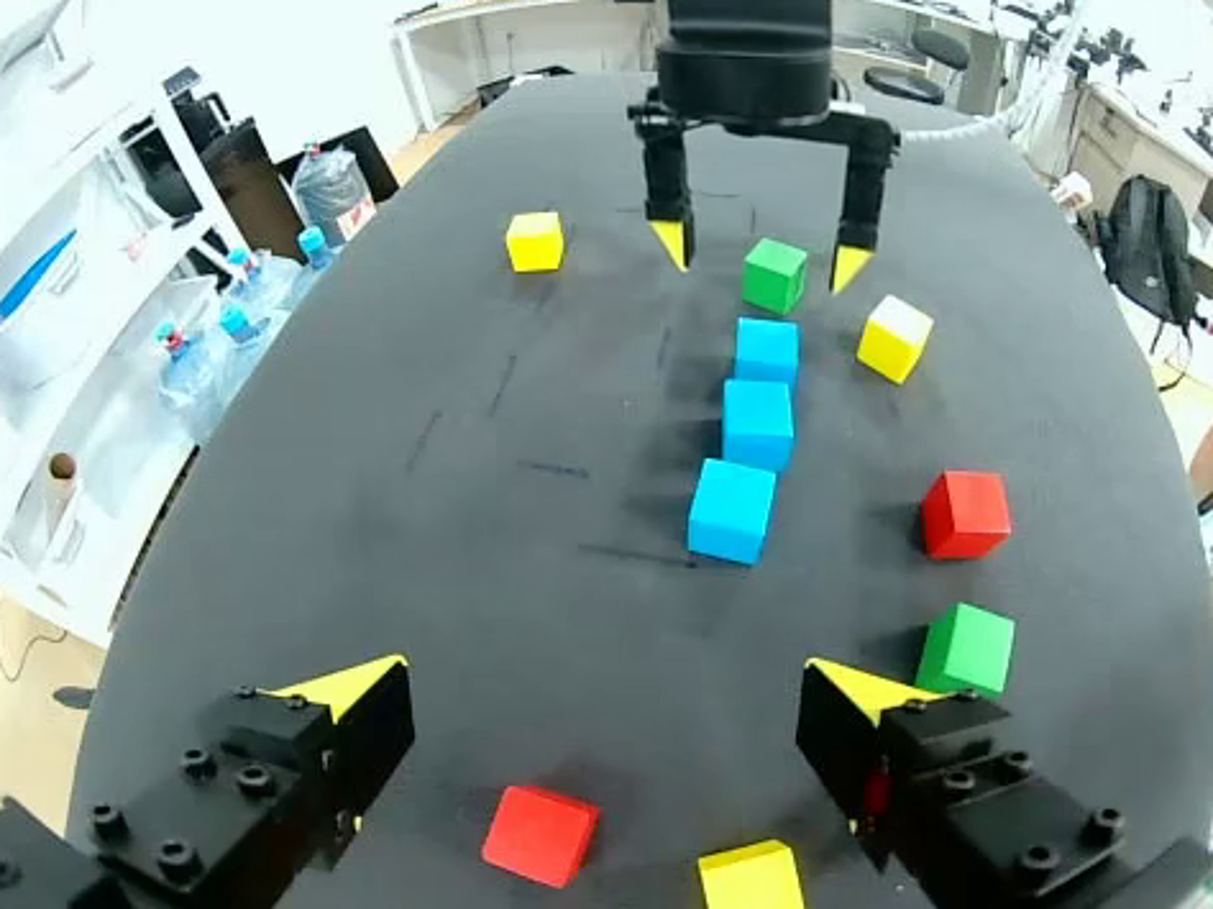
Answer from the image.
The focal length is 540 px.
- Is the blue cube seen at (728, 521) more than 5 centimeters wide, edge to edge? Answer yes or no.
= No.
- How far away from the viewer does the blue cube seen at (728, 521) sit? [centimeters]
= 20.2
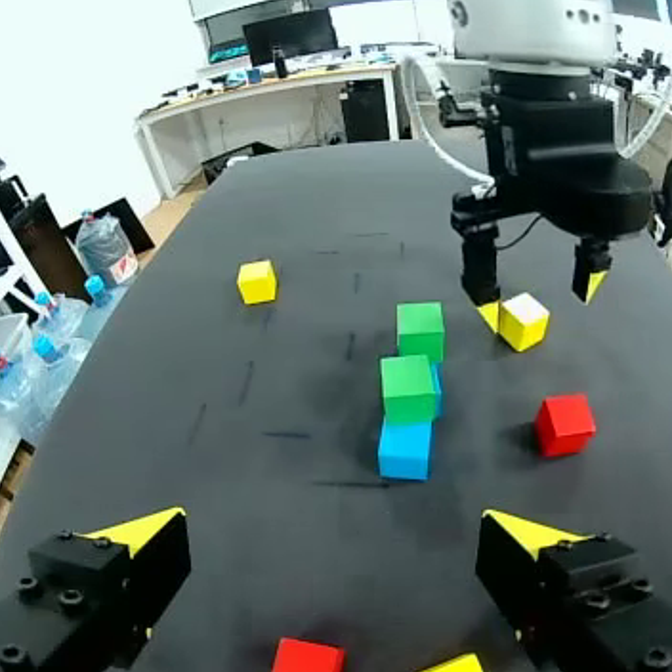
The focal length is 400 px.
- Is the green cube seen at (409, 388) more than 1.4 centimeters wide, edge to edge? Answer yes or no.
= Yes.
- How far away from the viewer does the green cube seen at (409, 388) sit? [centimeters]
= 22.5
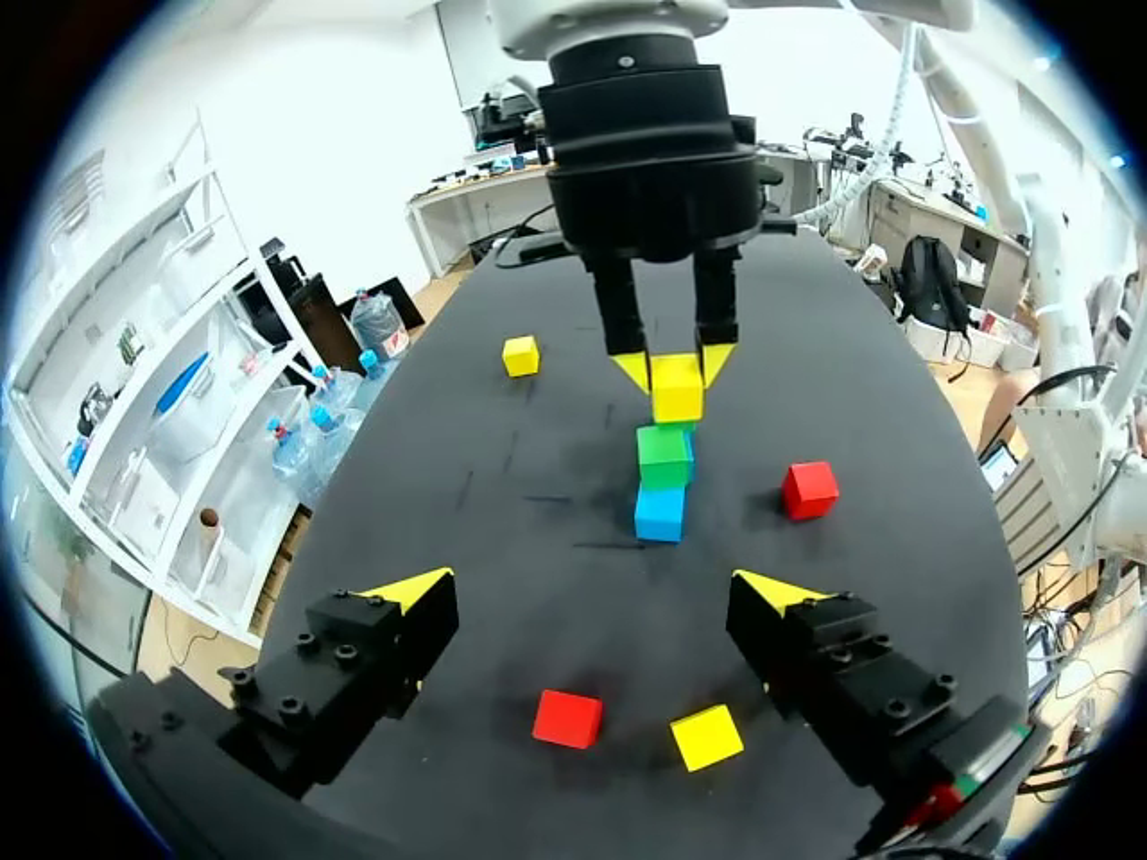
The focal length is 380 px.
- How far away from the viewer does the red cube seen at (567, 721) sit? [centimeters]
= 15.6
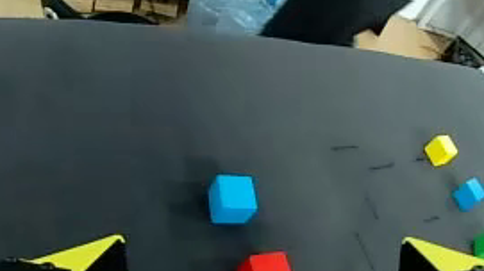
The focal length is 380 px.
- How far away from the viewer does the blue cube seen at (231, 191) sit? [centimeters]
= 29.1
